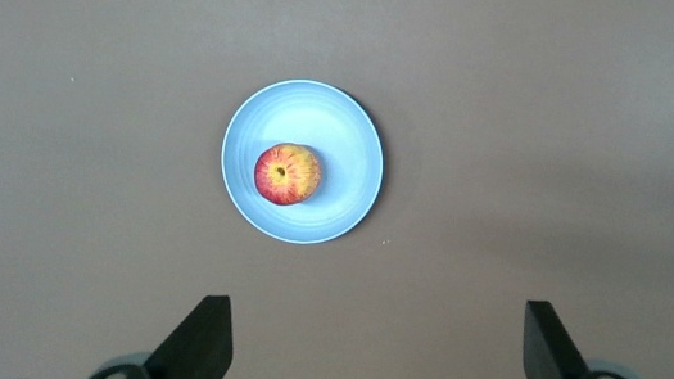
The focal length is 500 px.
(1) how wide is the blue plate at (310, 113), more than 40 centimeters?
Solution: no
(2) What's the apple at (286, 168)'s width? Use centimeters. Leave out the unit.
Solution: 7.5
